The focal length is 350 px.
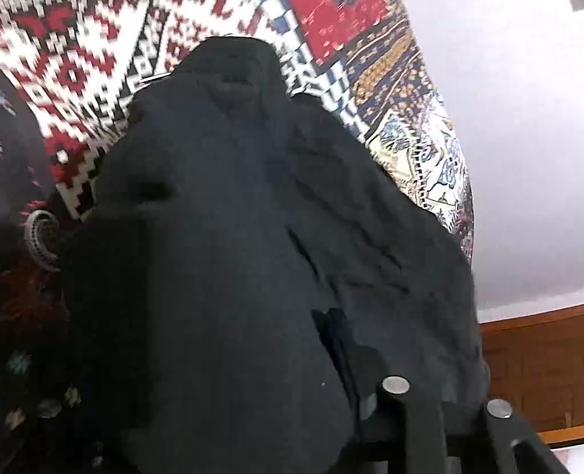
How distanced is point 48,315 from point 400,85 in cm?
45.9

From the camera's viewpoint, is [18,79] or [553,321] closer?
[18,79]

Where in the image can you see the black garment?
(252,297)

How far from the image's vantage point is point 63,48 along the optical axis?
11.2cm

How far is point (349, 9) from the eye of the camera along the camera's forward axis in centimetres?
29.6

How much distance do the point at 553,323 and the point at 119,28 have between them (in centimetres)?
236.9

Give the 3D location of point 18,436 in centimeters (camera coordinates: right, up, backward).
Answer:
(-7.7, -5.8, -6.3)

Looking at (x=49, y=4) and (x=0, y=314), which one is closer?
(x=0, y=314)

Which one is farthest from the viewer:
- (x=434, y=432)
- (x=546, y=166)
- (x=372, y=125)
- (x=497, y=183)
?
(x=497, y=183)

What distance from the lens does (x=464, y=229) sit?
0.616 meters

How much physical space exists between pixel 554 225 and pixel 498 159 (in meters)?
0.538

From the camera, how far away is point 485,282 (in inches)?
73.33

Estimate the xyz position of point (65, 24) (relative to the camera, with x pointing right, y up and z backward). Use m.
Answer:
(-0.103, 0.099, -0.113)

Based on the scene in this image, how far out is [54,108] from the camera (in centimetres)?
9.2

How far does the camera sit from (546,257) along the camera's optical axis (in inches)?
61.57

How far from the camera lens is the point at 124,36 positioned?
14.3cm

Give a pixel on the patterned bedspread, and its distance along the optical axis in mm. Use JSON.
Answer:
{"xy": [75, 30], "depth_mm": 118}

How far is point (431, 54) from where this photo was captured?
1.061 m
